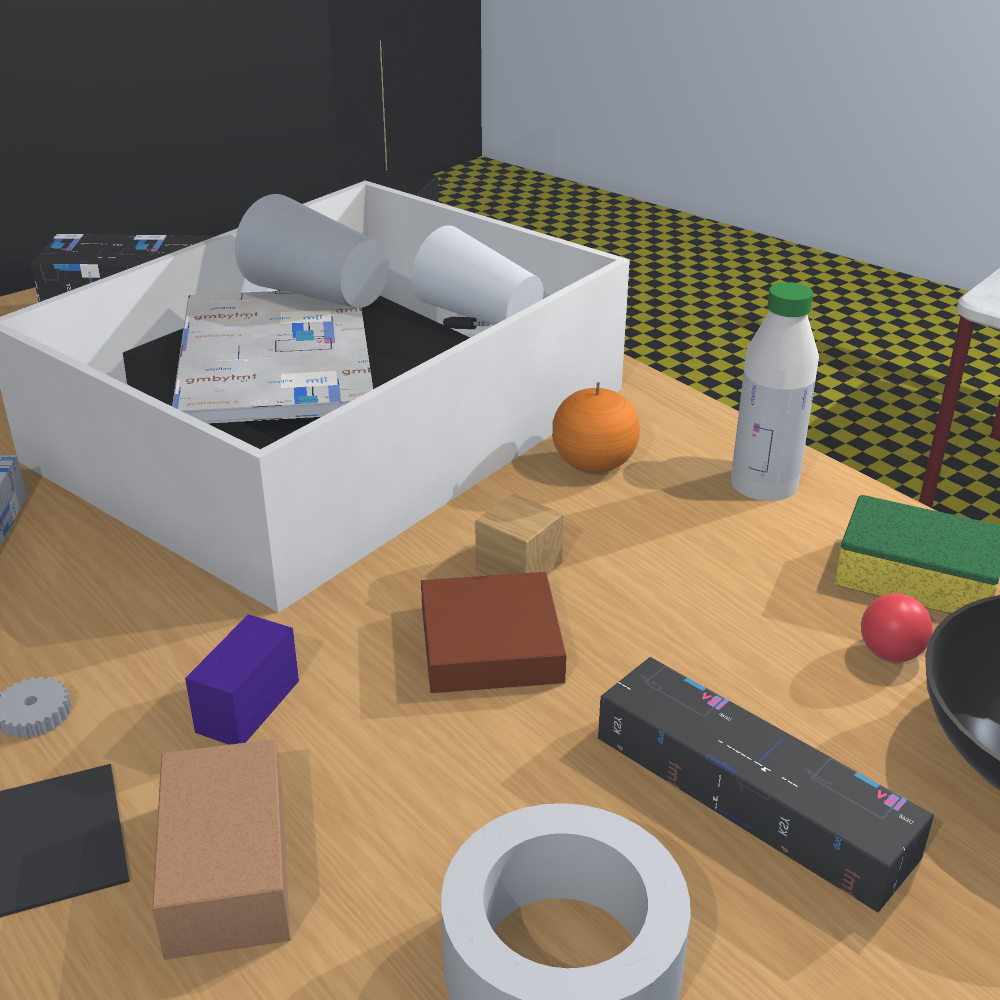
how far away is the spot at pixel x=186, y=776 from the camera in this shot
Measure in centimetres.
65.0 cm
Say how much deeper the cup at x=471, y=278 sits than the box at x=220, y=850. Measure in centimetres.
37.6 cm
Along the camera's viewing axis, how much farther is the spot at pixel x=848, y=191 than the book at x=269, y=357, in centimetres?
266.6 cm
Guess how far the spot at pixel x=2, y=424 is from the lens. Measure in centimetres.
103.2 cm
